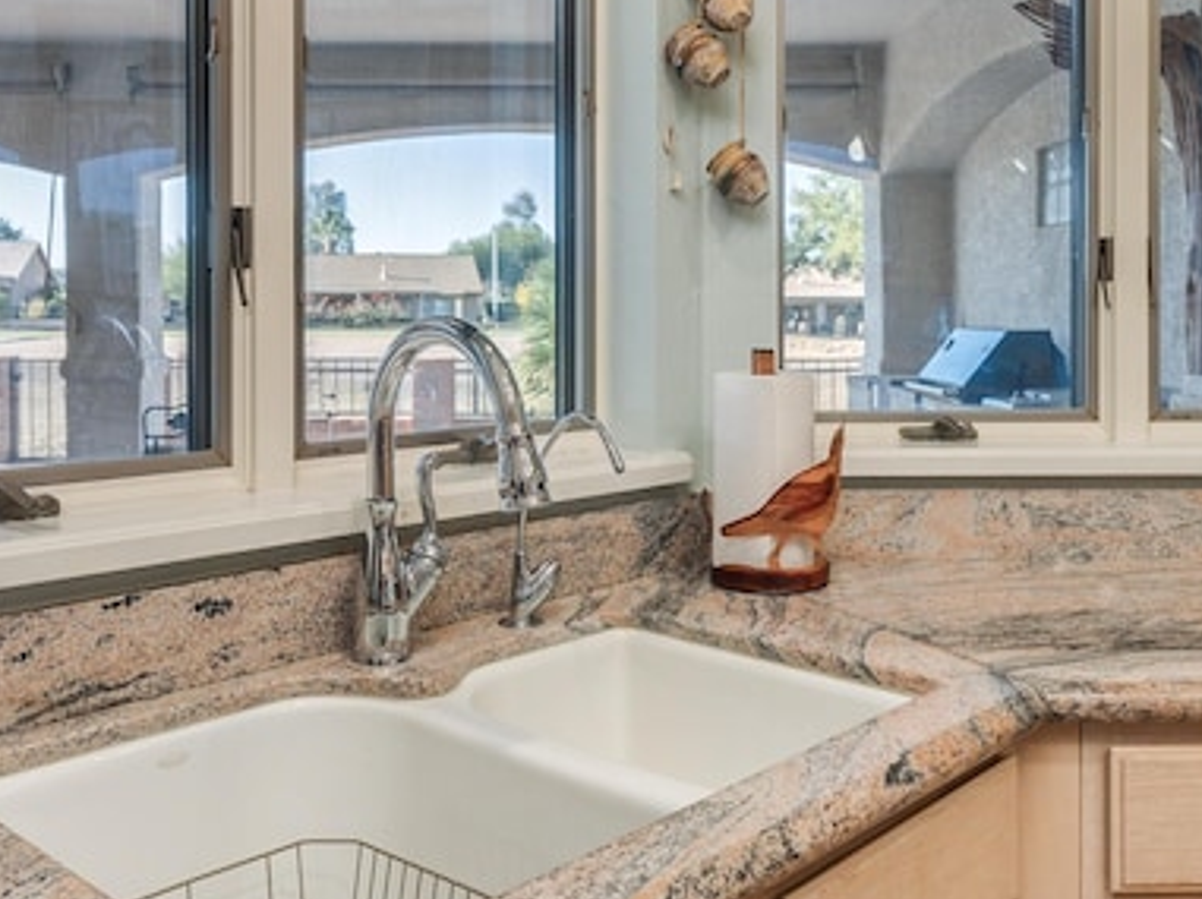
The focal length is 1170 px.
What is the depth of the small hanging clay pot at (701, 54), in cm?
171.4
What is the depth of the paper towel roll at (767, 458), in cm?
155.2
